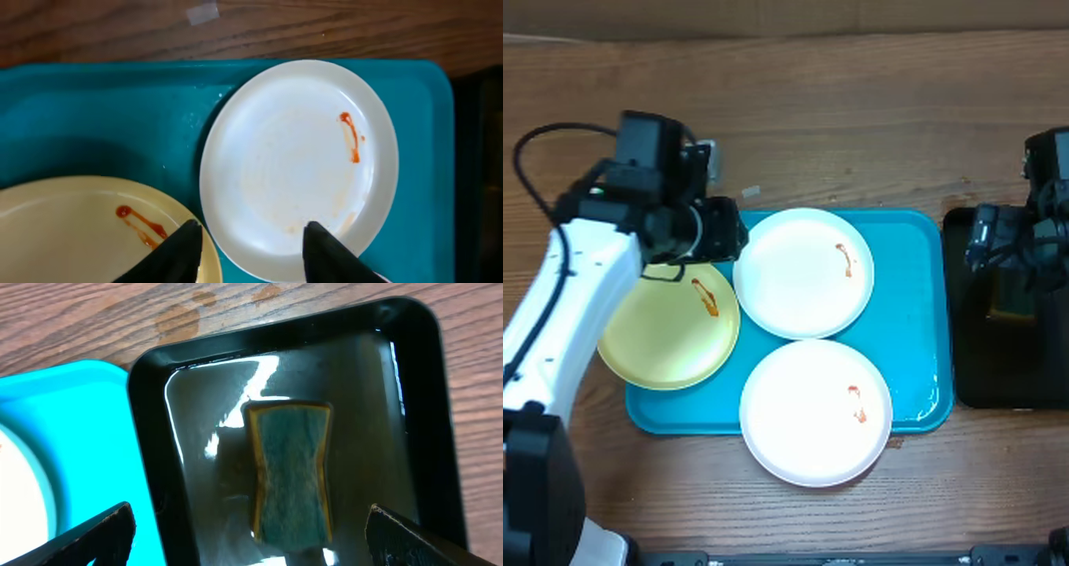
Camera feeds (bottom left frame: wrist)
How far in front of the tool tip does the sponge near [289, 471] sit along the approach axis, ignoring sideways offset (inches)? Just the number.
2.6
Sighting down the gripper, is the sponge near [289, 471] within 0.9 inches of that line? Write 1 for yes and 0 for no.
0
